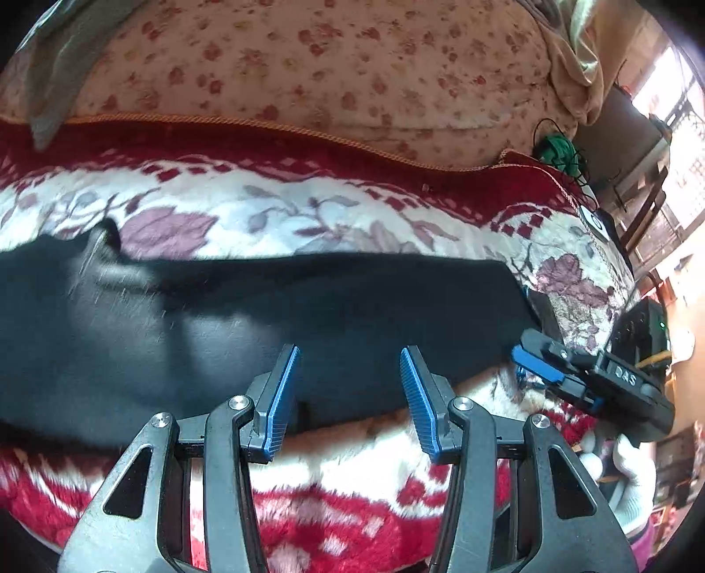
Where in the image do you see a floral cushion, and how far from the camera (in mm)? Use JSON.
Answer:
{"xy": [308, 66], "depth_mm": 287}

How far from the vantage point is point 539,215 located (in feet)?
1.246

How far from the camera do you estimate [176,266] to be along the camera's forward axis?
0.466ft

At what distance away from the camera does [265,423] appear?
71 mm

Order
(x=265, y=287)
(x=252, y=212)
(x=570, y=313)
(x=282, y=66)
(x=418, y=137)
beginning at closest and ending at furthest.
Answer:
(x=265, y=287) → (x=252, y=212) → (x=282, y=66) → (x=570, y=313) → (x=418, y=137)

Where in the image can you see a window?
(678, 132)

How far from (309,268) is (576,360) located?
0.210 metres

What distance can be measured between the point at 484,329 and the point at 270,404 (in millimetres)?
195

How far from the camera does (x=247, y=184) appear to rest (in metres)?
0.252

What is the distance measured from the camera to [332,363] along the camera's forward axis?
151 mm

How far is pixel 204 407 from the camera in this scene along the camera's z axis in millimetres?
112

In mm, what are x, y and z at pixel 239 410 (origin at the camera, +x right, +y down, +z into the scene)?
(-34, 38, 73)

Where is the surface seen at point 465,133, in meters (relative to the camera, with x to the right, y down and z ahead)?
(0.218, -0.289, 0.411)

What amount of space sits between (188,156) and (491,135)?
531 mm

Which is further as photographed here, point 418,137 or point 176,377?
point 418,137

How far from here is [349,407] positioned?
144 millimetres

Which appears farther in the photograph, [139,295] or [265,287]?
[265,287]

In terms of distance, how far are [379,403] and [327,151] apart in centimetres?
33.8

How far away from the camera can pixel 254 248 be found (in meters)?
0.203

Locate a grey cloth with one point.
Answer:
(52,70)
